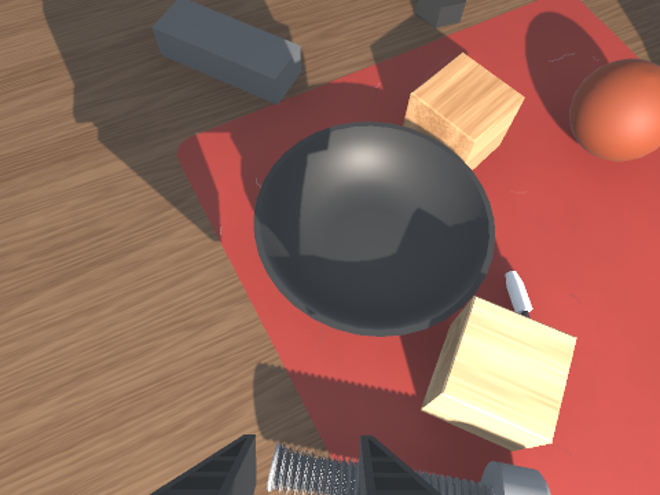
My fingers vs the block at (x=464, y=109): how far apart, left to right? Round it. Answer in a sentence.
My estimate is 7 centimeters right.
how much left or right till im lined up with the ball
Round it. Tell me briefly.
About 16 centimeters right, I think.
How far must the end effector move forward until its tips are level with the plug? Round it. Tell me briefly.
Around 11 centimeters to go.
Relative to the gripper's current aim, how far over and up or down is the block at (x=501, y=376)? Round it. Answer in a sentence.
Slide 8 centimeters right and 1 centimeter up.
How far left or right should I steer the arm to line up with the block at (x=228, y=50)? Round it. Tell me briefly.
Approximately 6 centimeters left.
